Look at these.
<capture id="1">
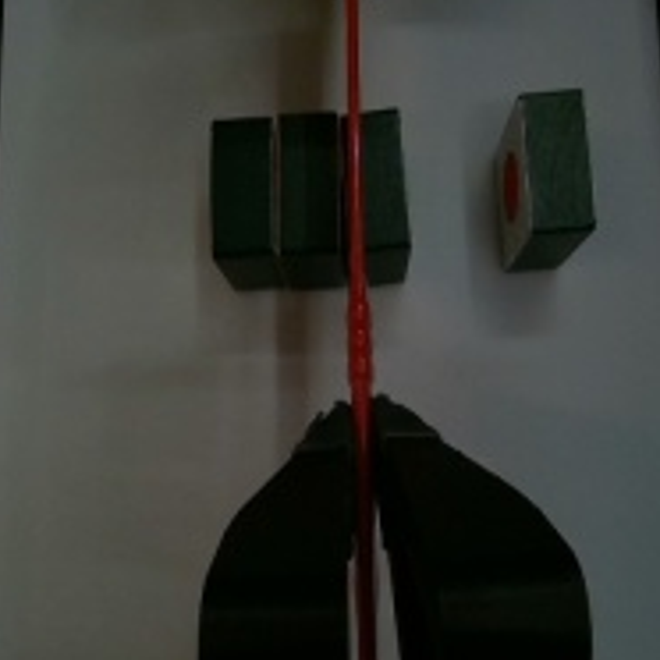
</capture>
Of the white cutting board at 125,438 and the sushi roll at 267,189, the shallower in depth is the sushi roll.
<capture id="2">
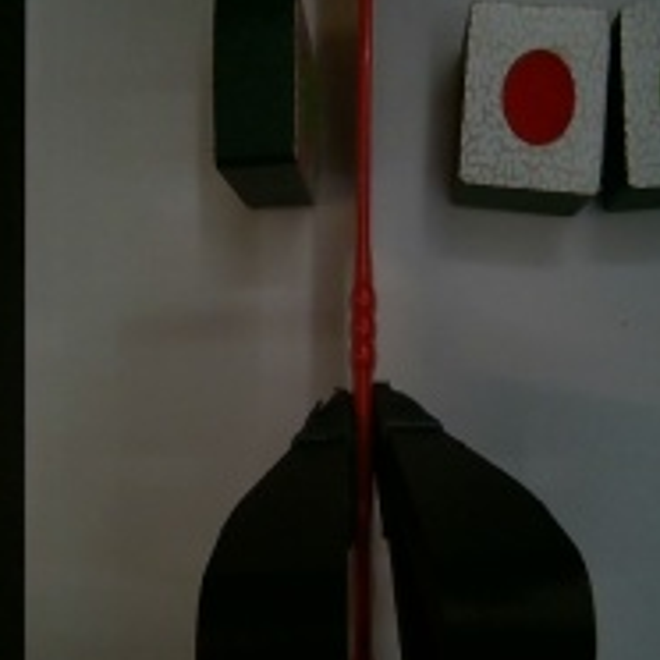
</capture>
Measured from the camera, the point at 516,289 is 0.156 metres away.
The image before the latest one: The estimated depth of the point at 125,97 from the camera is 0.230 metres.
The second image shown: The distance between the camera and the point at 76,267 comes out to 0.170 metres.
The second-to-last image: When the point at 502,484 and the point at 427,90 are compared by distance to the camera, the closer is the point at 502,484.
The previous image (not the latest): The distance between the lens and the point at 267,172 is 0.182 metres.
